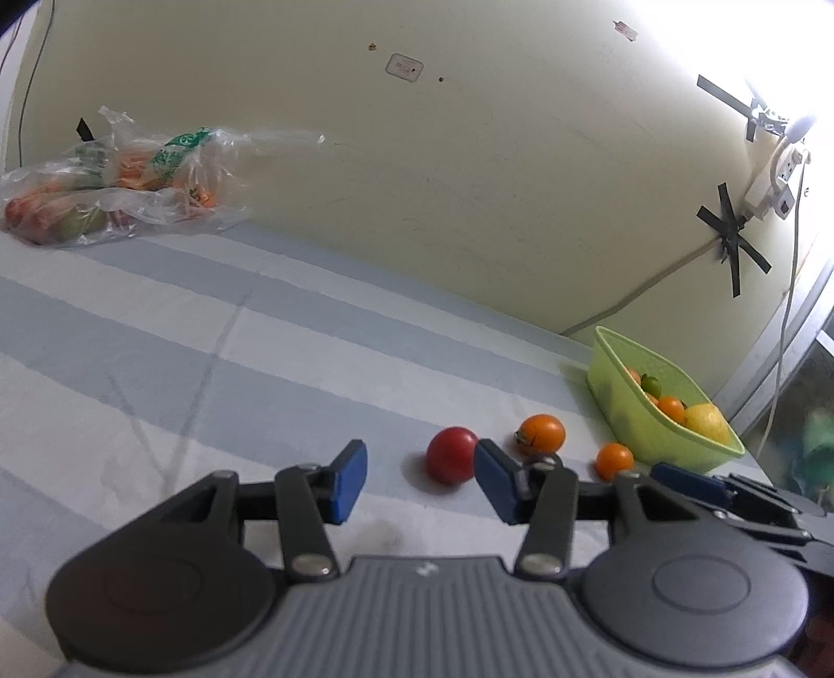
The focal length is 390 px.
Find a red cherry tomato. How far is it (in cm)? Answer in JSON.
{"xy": [450, 452], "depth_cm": 19.5}
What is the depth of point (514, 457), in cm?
24.9
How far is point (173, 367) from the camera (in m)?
0.186
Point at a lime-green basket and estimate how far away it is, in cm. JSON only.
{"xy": [641, 427], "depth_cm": 29.3}
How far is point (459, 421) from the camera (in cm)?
25.8
